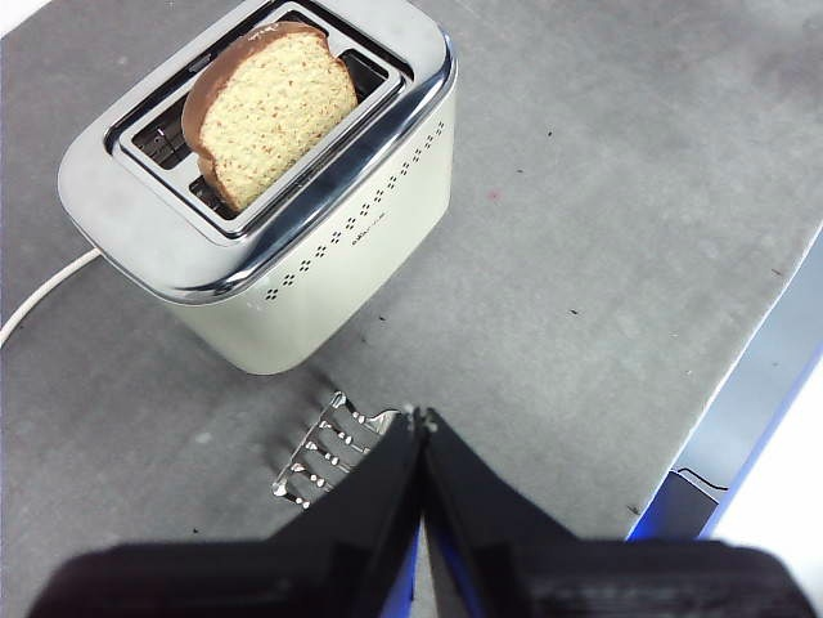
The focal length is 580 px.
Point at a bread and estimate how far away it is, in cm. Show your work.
Pixel: (273, 108)
Endpoints: (197, 162), (329, 46)
Apparent span = sqrt((329 - 197)^2 + (162 - 46)^2) = 176 px
Actual span ≈ 10.3 cm
Depth = focal length * actual span / apparent span = 580 * 10.3 / 176 = 33.9 cm
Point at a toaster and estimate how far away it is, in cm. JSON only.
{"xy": [277, 193], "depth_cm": 34.5}
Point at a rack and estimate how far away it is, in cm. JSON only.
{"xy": [332, 448], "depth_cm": 46.7}
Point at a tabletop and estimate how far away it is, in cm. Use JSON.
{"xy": [617, 258], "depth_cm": 52.6}
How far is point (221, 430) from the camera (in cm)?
47.5
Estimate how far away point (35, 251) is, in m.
0.540
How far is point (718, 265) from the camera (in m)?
0.520
